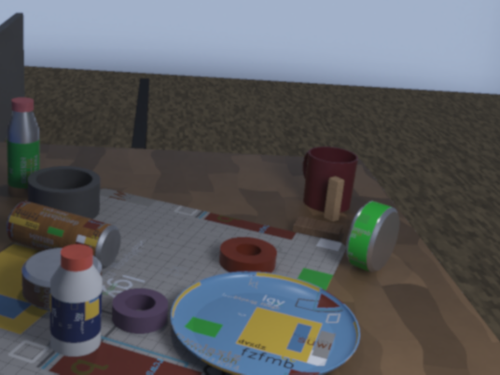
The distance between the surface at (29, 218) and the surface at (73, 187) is 168 mm.
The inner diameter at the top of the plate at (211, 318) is 194 mm.
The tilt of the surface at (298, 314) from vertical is 90°.
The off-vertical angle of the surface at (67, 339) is 1°.
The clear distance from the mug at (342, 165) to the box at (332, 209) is 11 mm.
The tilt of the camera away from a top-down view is 68°.
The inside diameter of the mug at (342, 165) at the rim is 70 mm.
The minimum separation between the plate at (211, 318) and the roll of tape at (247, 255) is 16 mm.
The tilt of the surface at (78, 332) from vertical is 0°.
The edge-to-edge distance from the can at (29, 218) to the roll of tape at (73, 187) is 30 mm.
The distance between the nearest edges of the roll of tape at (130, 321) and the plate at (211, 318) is 4 mm.
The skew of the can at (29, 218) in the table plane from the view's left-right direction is 21°.
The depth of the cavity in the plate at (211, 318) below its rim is 14 mm.
